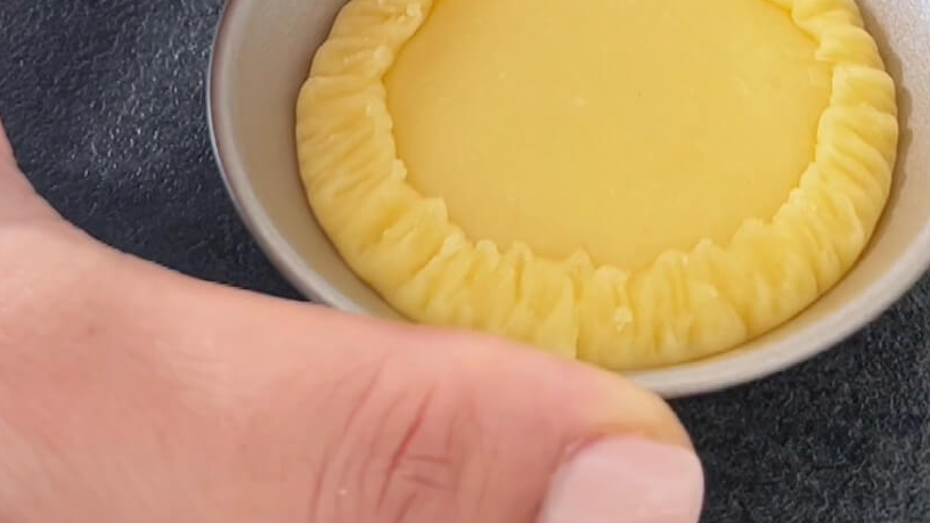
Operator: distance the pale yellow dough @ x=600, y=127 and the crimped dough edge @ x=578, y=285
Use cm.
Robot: About 1.9 cm apart.
